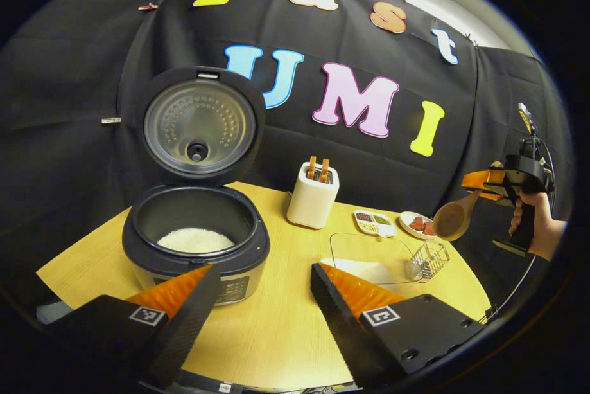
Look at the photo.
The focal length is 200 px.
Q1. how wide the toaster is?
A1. approximately 0.125 metres

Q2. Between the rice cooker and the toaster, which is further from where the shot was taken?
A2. the toaster

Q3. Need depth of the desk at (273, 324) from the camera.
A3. approximately 0.271 metres

